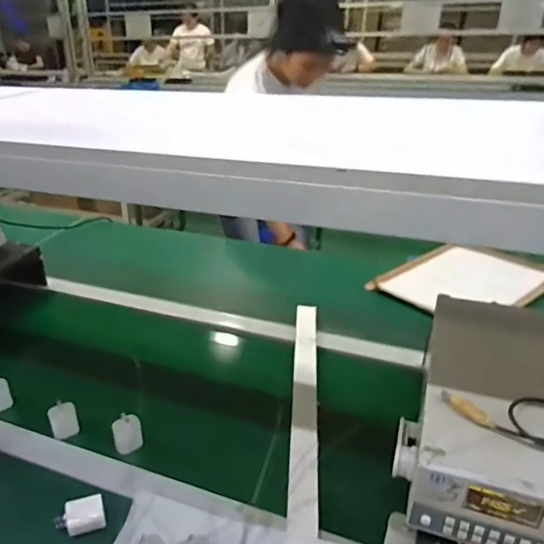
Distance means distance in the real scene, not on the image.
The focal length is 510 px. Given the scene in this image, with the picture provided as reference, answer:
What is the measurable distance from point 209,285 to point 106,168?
0.95 metres

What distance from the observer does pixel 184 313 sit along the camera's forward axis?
3.926 feet

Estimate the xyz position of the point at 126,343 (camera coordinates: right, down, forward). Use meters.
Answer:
(-0.382, 0.187, 1.287)

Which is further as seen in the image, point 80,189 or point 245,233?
point 245,233

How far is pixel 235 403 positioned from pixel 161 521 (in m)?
0.32

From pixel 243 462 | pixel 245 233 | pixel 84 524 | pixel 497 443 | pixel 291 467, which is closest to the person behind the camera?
pixel 497 443

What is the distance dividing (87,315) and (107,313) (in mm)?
53

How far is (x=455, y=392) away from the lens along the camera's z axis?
56.8 centimetres

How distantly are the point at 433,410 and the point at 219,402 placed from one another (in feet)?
1.42

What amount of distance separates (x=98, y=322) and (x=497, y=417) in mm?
976

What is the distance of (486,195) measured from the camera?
18.44 inches

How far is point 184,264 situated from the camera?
1469 mm

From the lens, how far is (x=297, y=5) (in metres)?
1.36

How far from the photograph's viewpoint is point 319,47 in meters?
1.39

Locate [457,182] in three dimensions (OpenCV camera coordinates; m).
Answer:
(0.161, -0.078, 0.474)

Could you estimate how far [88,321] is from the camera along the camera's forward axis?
1.23 metres

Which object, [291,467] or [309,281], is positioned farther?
[309,281]

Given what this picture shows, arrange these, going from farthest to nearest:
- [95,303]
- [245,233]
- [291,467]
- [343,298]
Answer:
[245,233], [343,298], [95,303], [291,467]

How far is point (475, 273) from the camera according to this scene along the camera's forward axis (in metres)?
1.27

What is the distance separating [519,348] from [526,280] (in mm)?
633

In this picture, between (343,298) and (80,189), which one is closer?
(80,189)

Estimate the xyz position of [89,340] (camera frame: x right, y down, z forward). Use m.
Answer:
(-0.465, 0.175, 1.238)

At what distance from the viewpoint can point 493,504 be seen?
0.49 m
